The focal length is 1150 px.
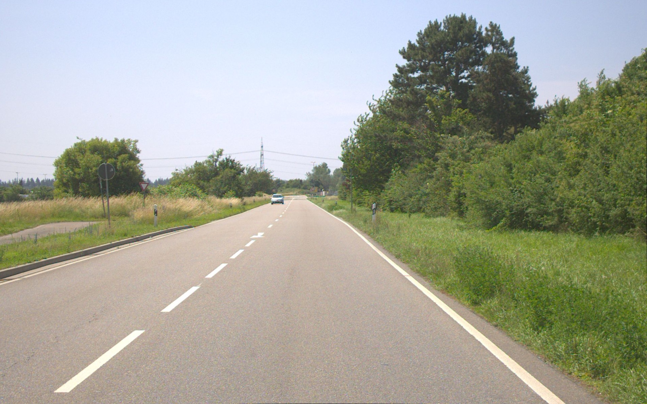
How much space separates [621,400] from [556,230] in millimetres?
22592

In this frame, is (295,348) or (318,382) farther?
(295,348)

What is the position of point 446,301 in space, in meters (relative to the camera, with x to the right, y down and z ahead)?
(1.71, 1.41, 15.78)

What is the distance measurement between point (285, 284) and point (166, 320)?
5353 millimetres

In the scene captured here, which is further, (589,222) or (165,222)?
(165,222)

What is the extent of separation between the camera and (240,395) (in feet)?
28.5

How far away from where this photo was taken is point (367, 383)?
9.09m

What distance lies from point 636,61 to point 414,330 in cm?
2397

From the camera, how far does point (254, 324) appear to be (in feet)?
43.6

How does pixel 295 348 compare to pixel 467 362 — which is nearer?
pixel 467 362

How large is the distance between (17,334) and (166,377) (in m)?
3.93

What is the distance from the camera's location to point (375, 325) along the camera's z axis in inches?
517

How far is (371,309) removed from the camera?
14875 mm

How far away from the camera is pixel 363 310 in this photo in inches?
581

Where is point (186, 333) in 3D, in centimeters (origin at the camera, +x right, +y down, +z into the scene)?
(-144, 145, 1240)

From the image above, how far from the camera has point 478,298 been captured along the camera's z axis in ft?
51.0

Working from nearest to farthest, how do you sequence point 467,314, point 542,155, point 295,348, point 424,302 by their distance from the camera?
point 295,348 < point 467,314 < point 424,302 < point 542,155

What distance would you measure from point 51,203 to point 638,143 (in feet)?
166

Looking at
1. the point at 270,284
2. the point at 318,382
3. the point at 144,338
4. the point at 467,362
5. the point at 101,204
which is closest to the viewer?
the point at 318,382

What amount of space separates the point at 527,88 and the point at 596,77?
121 ft

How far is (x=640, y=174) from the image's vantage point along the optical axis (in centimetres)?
2404

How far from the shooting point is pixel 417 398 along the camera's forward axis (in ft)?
27.9

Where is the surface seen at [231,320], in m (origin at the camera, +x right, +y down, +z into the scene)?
(-1.07, 1.45, 13.78)
